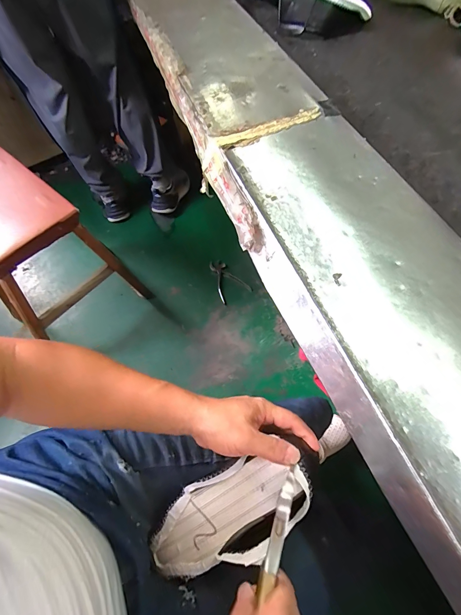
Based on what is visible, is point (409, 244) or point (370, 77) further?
point (370, 77)

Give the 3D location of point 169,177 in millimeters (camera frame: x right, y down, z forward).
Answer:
(-231, -489, 1216)

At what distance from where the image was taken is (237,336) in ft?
3.53

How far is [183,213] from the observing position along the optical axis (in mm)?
1301

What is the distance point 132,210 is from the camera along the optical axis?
1317mm

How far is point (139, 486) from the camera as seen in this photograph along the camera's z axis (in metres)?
0.41

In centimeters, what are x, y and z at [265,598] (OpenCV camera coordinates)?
(3.0, 25.2, 27.9)

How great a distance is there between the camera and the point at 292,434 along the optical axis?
368 mm

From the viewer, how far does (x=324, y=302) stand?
387mm

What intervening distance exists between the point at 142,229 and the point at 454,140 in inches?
43.92

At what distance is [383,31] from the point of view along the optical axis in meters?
0.75

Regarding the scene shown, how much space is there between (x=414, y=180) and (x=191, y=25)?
590 millimetres

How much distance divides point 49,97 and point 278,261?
0.93 metres

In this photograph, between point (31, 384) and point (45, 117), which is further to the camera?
point (45, 117)

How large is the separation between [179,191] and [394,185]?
0.95 metres

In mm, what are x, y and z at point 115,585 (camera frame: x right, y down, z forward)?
(-118, 283, 329)

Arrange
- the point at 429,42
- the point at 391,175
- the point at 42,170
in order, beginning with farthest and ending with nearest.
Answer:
the point at 42,170 > the point at 429,42 > the point at 391,175

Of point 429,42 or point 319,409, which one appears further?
point 429,42

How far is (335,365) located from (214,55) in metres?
0.66

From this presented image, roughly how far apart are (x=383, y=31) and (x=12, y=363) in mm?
1003

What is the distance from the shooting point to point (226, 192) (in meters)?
0.50

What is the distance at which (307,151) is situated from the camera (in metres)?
0.51

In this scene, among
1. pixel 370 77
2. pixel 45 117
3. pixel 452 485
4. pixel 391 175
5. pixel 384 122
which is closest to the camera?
pixel 452 485
